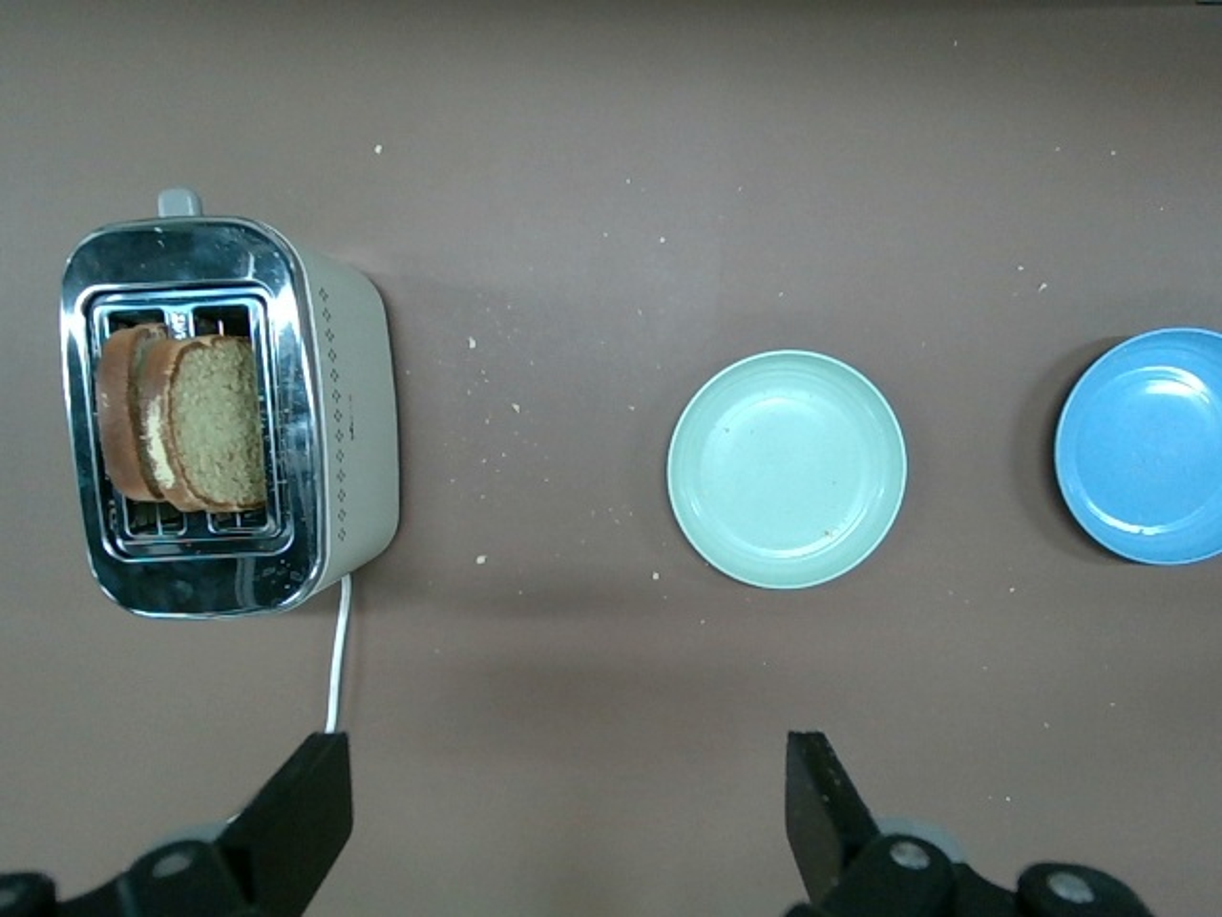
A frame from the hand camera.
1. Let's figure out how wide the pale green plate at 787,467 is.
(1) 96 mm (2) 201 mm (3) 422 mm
(2)
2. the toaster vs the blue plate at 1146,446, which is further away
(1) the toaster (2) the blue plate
(2)
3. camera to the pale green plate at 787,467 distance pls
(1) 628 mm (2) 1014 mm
(1)
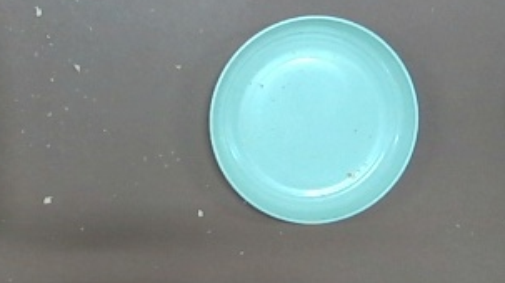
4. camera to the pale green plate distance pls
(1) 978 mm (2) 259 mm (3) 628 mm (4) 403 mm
(3)
